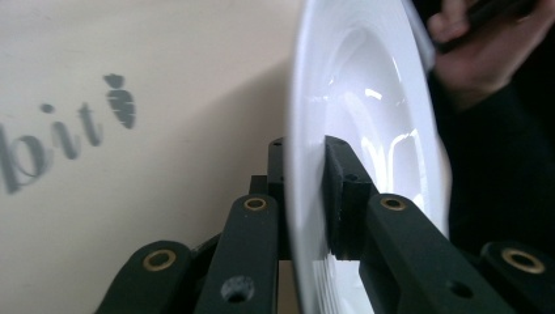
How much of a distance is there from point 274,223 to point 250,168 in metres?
0.07

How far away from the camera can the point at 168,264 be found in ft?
0.19

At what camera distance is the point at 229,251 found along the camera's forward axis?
0.06 m

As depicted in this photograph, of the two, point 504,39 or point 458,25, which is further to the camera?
point 458,25

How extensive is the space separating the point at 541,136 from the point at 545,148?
0.01 meters

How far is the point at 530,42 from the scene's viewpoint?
11.85 inches

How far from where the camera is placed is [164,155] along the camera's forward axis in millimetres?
107

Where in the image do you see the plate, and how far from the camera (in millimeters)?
[367, 131], 193 millimeters

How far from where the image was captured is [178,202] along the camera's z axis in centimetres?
10.7

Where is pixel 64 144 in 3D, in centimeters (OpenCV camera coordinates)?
(-6.5, -0.4, 8.6)

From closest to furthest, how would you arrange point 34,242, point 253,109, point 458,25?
1. point 34,242
2. point 253,109
3. point 458,25

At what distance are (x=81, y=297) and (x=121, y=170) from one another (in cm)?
3.9

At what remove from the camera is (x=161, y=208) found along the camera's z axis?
10.2 centimetres

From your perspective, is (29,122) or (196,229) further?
(196,229)

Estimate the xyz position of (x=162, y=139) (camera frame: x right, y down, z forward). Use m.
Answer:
(-0.044, -0.007, 0.108)

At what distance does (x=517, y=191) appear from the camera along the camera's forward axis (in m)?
0.35

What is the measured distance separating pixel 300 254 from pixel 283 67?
12.7cm

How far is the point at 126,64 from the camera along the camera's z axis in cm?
10.5
